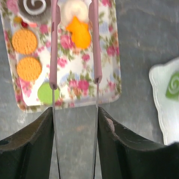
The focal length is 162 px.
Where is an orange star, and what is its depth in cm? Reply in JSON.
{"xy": [79, 33], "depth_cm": 28.9}
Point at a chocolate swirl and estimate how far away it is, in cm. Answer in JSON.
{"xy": [34, 6], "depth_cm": 27.5}
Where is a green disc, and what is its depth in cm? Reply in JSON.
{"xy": [45, 93], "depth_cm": 32.4}
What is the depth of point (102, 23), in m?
0.320
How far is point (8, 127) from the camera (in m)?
0.339
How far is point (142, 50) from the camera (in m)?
0.339
